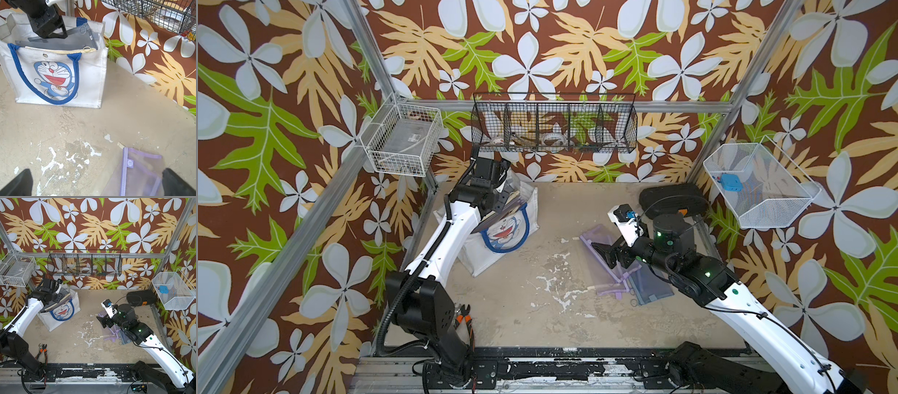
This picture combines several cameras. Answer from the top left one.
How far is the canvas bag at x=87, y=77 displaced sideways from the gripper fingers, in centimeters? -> Around 3.1 centimeters to the left.
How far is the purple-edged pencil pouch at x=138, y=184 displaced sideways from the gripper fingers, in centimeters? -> Around 11.3 centimeters to the right.
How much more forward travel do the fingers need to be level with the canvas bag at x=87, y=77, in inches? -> Still 13.5 inches.
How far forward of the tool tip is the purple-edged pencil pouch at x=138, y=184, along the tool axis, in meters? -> Still 0.177 meters.
